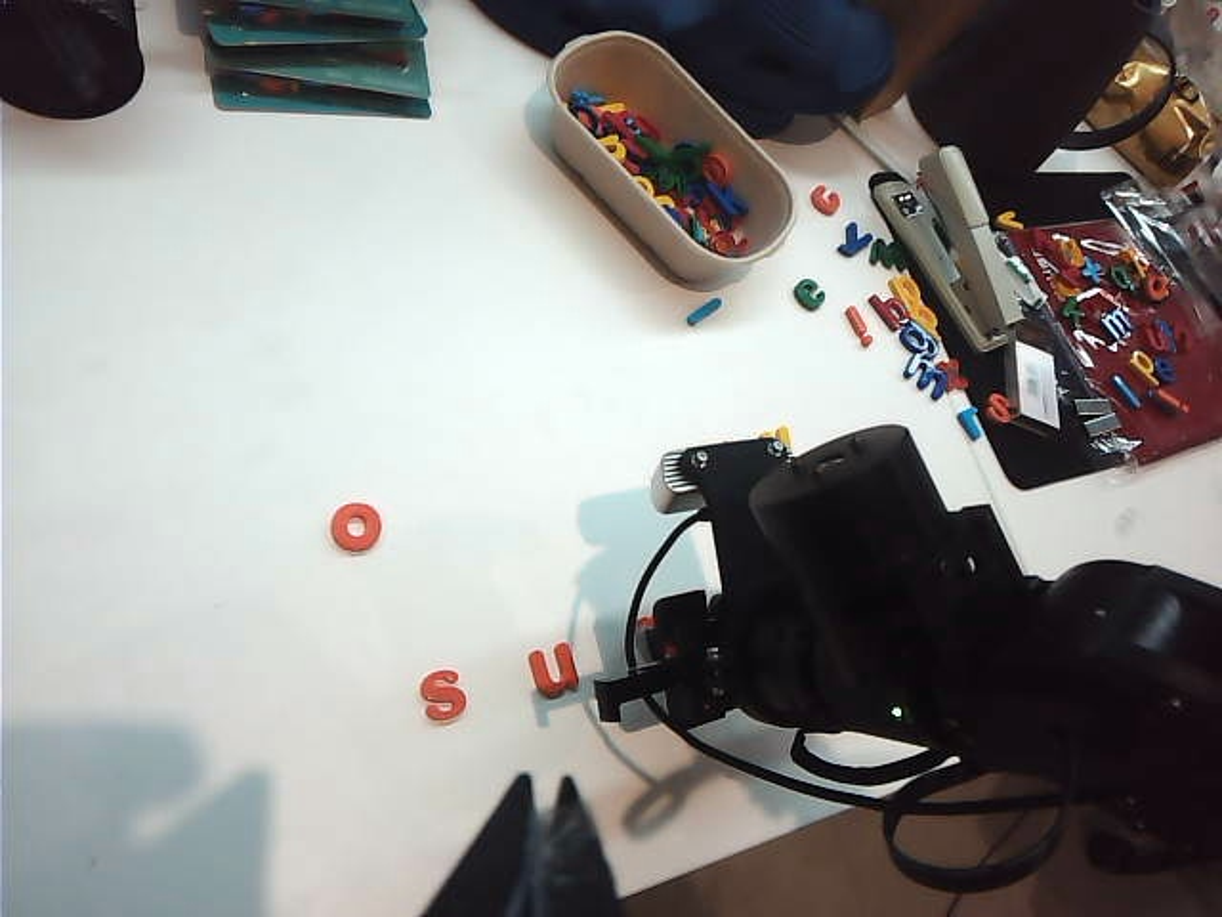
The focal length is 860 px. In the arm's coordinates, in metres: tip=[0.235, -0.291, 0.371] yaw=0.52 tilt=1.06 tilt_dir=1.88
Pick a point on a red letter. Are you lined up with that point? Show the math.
Red letter: pixel (440, 688)
Where the gripper would land, going straight down: (314, 911)
Offset right in the picture ≈ 0.040 m
Offset up in the picture ≈ 0.097 m
Picture right, in the arm's axes = (cos(yaw), sin(yaw)) = (cos(0.52), sin(0.52)) = (0.868, 0.497)
Picture up, in the arm's axes = (-sin(yaw), cos(yaw)) = (-0.497, 0.868)
Move = offset right × picture right + offset up × picture up = 0.040 × (0.868, 0.497) + 0.097 × (-0.497, 0.868) = (-0.013, 0.104) m
Goal = tip + move = (0.235, -0.291) + (-0.013, 0.104) = (0.222, -0.187) m
Distance to move = √((-0.013)² + 0.104²) = 0.105 m
Lined up (within 0.02 m)? 0.105 ≥ 0.02, so no
